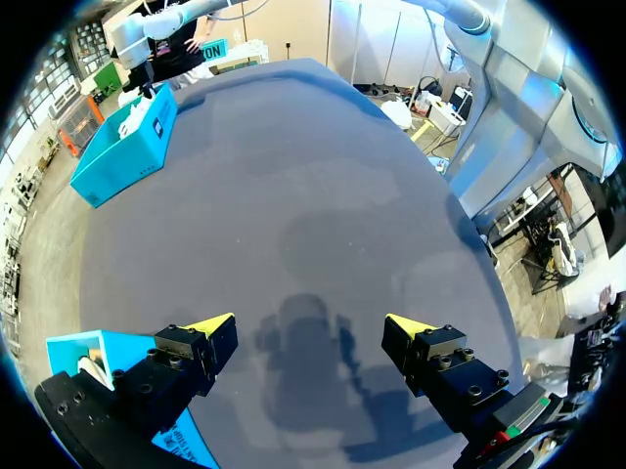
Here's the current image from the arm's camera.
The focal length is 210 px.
Could you estimate how far the dark tabletop at (x=294, y=176) is from the camera?

38.9 centimeters

Point (x=468, y=137) closer than point (x=424, y=179)? True or false?

false

i need the depth for point (x=346, y=68)

166.4 centimeters

Of point (x=444, y=234) and point (x=361, y=91), which has the smaller depth?

point (x=444, y=234)

Distance, point (x=444, y=234) to the dark tabletop at (x=294, y=176)?

31.5 centimeters

What distance separates point (x=370, y=223) from the camera?

34.8 centimeters

Is the camera more than 70 centimeters away from point (x=395, y=148)? True or false?

false

